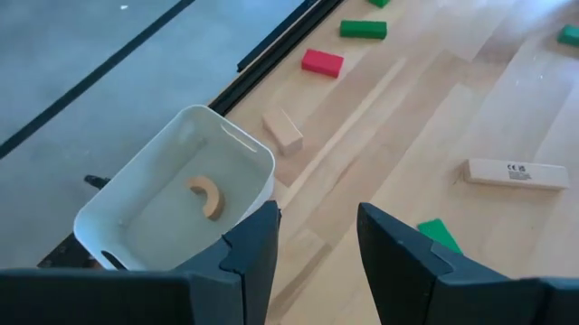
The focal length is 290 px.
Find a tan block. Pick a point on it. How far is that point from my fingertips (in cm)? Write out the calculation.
Where the fingertips would meet: pixel (319, 217), depth ≈ 11.0 cm
Tan block: pixel (283, 132), depth ≈ 39.6 cm
Forward = object depth − fingertip depth = 39.6 − 11.0 = 28.6 cm
Right of the fingertips ≈ -2.2 cm
Down from the fingertips ≈ -6.5 cm
Straight-line distance = √(forward² + right² + down²) = √(28.6² + (-2.2)² + (-6.5)²) = 29.4 cm
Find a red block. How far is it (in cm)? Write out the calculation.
Pixel: (322, 61)
Edges: (303, 57), (340, 68)
Apparent size = √((340 − 303)² + (68 − 57)²) = 39 px
True size ≈ 6.1 cm
Distance from the camera = focal length × true size ÷ apparent size = 290 × 6.1 ÷ 39 = 45.4 cm
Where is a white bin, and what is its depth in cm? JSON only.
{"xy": [181, 194], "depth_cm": 39.3}
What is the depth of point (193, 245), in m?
0.367
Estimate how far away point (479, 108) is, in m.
0.430
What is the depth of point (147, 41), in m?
1.624
